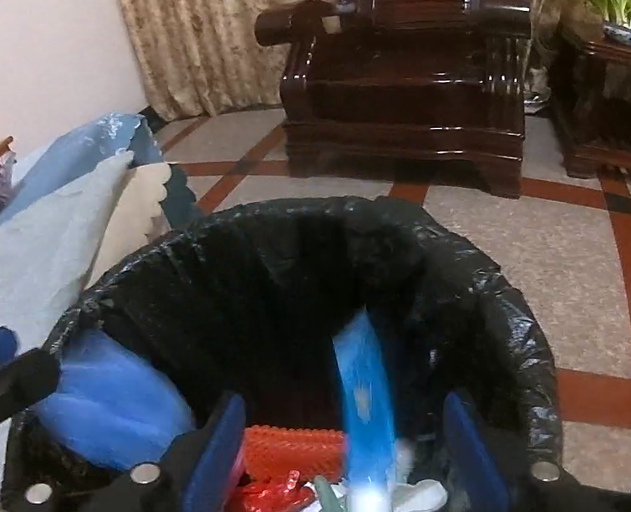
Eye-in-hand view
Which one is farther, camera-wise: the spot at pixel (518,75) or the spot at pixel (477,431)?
The spot at pixel (518,75)
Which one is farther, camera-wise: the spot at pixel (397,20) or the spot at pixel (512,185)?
The spot at pixel (397,20)
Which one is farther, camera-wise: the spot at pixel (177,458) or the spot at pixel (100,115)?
The spot at pixel (100,115)
